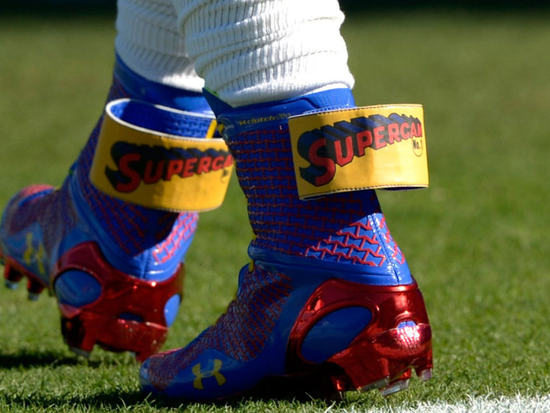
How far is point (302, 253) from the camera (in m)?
8.333
